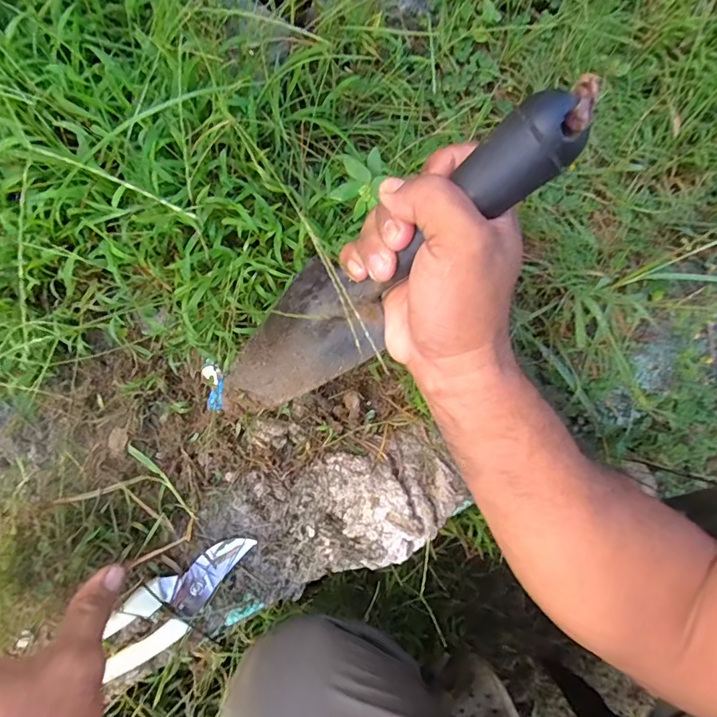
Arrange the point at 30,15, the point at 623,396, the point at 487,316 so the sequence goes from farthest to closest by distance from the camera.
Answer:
the point at 623,396, the point at 30,15, the point at 487,316

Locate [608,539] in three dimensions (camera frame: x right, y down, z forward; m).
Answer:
(0.134, 0.098, 0.247)

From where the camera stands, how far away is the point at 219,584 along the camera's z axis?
0.339 m

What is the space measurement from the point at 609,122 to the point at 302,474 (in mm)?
426

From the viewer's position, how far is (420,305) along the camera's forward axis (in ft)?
0.665

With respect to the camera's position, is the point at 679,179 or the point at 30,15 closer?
the point at 30,15

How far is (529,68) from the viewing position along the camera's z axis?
1.382 ft

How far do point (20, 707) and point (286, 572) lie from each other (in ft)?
0.563

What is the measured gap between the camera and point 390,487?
13.84 inches

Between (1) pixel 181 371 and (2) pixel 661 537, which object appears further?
(1) pixel 181 371

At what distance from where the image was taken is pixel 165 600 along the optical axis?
12.82 inches

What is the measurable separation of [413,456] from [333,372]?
0.126m

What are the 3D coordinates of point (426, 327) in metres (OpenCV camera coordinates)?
(0.031, -0.015, 0.207)

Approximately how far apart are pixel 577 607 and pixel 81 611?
0.909 ft

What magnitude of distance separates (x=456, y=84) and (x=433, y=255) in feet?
1.051

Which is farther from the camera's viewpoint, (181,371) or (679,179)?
(679,179)

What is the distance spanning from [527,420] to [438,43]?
1.181ft

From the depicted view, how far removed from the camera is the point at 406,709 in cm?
32.6

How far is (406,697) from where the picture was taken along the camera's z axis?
0.337 m

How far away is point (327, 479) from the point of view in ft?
1.159

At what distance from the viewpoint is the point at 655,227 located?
1.341 feet

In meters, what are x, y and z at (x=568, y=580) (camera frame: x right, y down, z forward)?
(0.116, 0.123, 0.255)

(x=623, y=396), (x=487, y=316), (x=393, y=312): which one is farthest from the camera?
(x=623, y=396)
